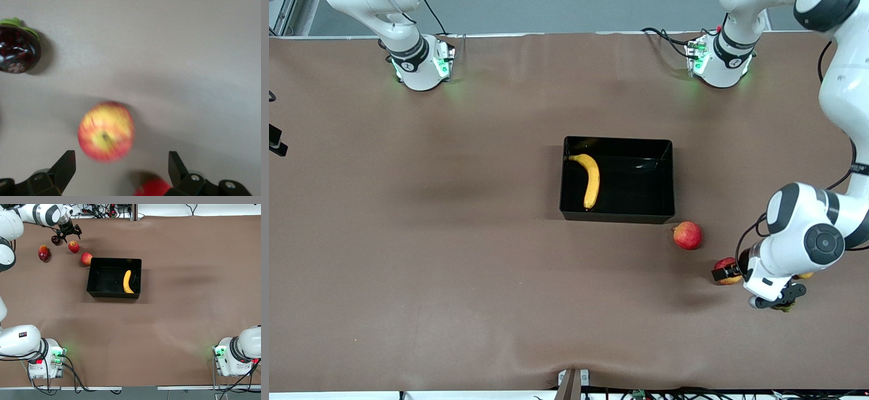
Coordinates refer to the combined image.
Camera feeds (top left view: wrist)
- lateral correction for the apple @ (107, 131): Left.
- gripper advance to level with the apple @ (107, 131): 0.016 meters.
